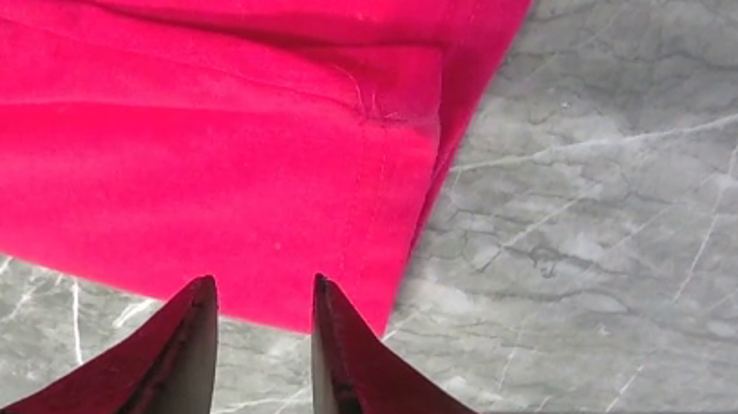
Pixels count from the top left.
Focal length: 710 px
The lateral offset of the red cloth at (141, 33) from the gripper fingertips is 3 cm left.
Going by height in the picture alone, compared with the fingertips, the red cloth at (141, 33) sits higher.
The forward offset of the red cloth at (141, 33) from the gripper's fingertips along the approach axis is 8 cm.
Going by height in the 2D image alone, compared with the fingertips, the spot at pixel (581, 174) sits higher.
